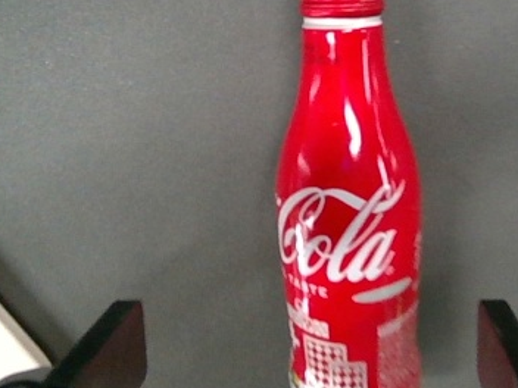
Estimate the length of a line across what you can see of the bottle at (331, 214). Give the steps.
True size ≈ 4.9 cm
Edges: (277, 214), (420, 214)
Size in the image = 420 - 277 = 143 px
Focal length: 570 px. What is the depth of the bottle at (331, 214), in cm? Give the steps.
Distance = focal length · true size / size in the image = 570 · 4.9 / 143 = 19.5 cm
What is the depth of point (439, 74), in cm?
22.2
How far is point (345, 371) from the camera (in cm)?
19.5
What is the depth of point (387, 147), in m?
0.184
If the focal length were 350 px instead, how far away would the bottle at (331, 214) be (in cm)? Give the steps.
Distance = focal length · true size / size in the image = 350 · 4.9 / 143 = 12.0 cm
